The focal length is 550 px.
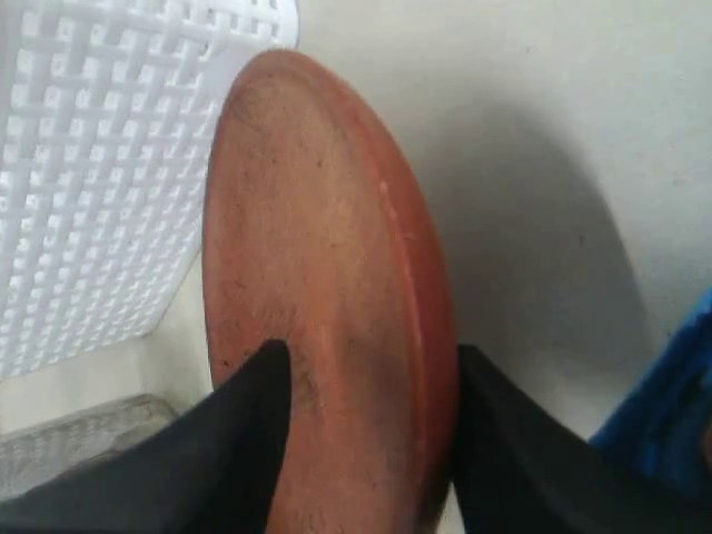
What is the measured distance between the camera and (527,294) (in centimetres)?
13.5

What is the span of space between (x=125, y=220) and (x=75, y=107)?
0.190 ft

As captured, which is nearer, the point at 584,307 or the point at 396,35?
the point at 584,307

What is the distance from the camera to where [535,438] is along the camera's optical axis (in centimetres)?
8.0

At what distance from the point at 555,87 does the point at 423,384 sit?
0.08 meters

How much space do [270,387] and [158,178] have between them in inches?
4.75

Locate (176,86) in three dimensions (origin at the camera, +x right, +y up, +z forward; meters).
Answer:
(-0.054, 0.048, 0.166)

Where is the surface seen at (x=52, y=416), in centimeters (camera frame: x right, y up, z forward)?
(-23.5, -13.3, 43.0)

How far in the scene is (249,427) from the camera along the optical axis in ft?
0.27

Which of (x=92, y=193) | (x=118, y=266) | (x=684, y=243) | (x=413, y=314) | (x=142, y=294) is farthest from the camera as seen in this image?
(x=142, y=294)

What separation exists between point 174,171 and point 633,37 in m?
0.15

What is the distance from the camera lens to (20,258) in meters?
0.18

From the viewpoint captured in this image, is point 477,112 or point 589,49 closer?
point 589,49

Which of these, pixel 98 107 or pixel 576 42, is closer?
pixel 576 42

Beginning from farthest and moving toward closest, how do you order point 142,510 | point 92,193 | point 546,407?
point 92,193, point 546,407, point 142,510

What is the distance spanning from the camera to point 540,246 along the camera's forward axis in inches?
5.18

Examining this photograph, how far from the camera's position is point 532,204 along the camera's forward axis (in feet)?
0.43

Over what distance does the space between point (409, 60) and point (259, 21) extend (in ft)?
0.17

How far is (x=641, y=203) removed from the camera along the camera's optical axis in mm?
115

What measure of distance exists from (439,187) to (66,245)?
132 millimetres

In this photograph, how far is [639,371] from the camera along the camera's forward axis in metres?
0.12

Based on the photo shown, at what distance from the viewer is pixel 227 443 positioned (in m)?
0.07

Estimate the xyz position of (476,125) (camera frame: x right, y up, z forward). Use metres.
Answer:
(0.031, 0.030, 0.139)
